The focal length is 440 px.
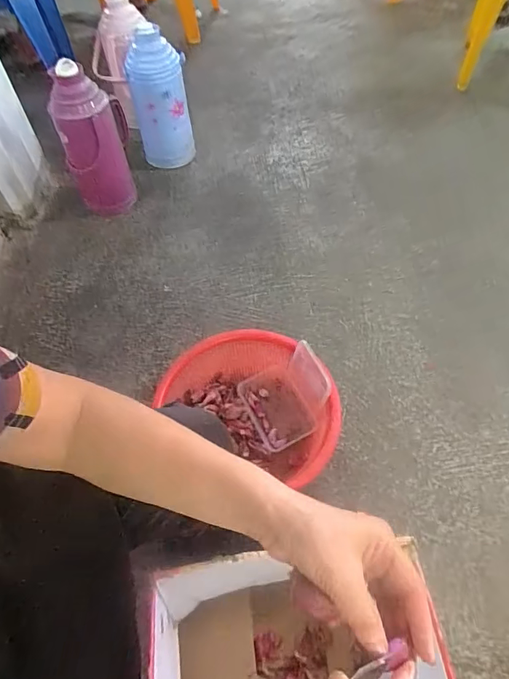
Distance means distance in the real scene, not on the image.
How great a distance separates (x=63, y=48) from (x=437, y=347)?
1542 mm

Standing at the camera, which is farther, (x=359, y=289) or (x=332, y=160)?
(x=332, y=160)

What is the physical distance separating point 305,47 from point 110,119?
1.151m

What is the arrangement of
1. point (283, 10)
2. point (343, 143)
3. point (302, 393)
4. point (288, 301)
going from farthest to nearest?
1. point (283, 10)
2. point (343, 143)
3. point (288, 301)
4. point (302, 393)

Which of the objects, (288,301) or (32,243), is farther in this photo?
(32,243)

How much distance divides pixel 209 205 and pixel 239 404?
27.63 inches

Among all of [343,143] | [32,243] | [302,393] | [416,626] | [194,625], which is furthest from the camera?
[343,143]

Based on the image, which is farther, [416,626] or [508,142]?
[508,142]

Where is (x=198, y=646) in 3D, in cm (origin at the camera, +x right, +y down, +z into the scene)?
(-8.9, 49.0, 71.2)

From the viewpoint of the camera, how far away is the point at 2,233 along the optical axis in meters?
1.300

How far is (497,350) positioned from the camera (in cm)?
101.5

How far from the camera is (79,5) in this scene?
2231 mm

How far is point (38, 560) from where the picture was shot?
468 millimetres

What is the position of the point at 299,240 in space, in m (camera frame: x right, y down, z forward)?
(0.123, -0.273, 1.231)

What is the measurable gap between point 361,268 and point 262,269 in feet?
0.865

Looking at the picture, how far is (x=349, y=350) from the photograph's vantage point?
103.6 centimetres

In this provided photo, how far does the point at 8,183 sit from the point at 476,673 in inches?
57.66

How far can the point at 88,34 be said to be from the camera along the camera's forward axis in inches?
79.36

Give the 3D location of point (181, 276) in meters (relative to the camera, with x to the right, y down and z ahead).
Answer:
(-0.192, -0.165, 1.165)

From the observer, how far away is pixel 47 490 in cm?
47.2

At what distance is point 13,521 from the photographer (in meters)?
0.466

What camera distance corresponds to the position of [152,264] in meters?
1.198

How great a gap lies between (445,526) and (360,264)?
661 mm
